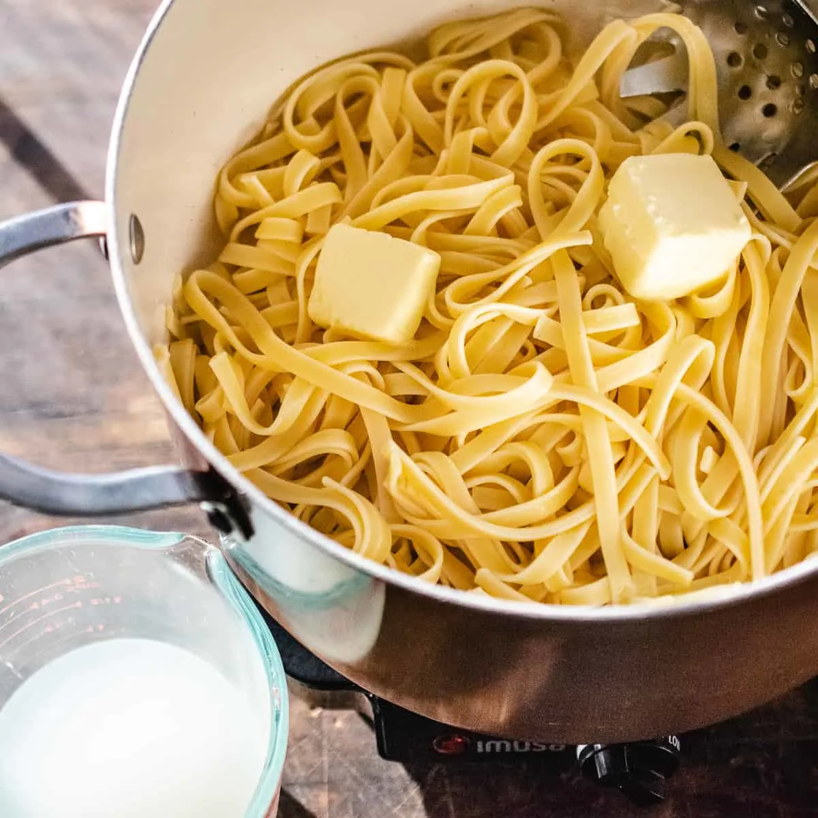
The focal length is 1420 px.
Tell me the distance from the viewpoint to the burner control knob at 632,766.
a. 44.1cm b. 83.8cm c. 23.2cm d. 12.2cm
a
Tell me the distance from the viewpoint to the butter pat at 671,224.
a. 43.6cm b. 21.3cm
a
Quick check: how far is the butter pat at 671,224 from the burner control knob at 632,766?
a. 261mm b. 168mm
b
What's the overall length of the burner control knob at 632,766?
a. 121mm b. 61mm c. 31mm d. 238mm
c
